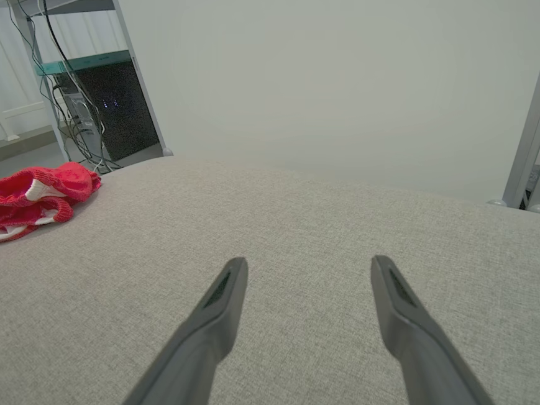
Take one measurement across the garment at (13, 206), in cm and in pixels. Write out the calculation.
Physical size ≈ 6.6 cm
Edges: (3, 178), (24, 235)
Size in the image = sqrt((24 - 3)^2 + (235 - 178)^2) = 61 px
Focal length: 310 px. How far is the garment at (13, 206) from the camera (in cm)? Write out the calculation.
Distance = focal length * physical size / size in the image = 310 * 6.6 / 61 = 33.5 cm
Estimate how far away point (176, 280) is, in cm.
24.6
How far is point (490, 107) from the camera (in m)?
0.508
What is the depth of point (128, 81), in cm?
159.8
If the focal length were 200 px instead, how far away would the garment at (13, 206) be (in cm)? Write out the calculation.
Distance = focal length * physical size / size in the image = 200 * 6.6 / 61 = 21.6 cm
